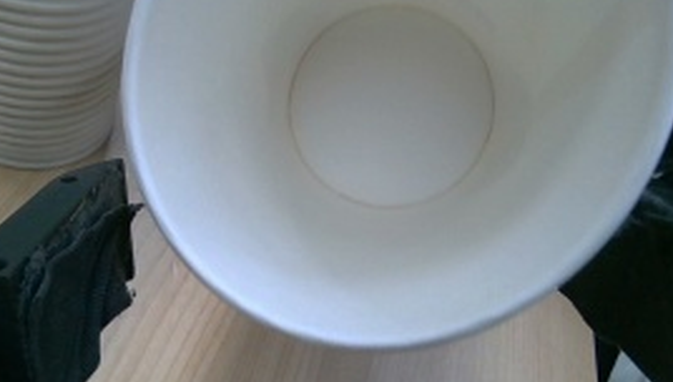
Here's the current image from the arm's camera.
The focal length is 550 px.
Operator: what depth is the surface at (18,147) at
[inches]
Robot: 8
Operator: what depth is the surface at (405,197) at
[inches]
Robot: 5
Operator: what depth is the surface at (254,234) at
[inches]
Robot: 4
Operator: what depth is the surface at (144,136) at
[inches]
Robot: 3
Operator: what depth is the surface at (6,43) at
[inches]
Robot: 7
